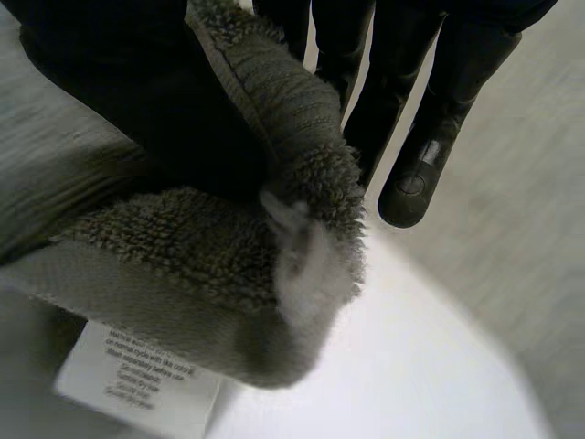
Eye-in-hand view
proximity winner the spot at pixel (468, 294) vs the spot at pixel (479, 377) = spot at pixel (479, 377)
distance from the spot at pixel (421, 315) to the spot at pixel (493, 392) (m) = 0.127
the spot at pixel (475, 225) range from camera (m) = 0.633
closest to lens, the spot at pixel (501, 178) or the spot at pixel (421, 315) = spot at pixel (421, 315)
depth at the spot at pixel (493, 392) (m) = 0.471
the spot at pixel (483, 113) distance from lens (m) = 0.596
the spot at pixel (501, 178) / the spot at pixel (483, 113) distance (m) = 0.113
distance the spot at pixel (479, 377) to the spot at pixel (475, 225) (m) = 0.263
